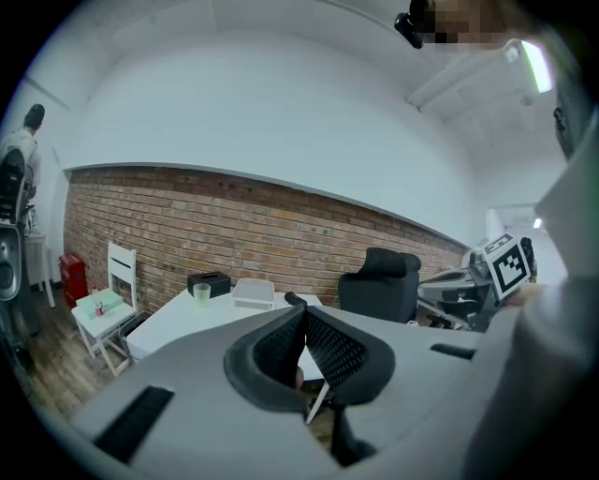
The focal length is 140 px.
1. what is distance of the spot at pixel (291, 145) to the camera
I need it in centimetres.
70.4 centimetres
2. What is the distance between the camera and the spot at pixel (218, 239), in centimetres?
78.3 centimetres
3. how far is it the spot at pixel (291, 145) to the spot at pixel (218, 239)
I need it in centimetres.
69.5 centimetres
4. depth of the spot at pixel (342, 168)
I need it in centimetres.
77.8 centimetres
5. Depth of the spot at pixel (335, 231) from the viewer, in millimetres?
943 millimetres
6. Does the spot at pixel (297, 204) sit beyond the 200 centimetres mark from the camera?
no
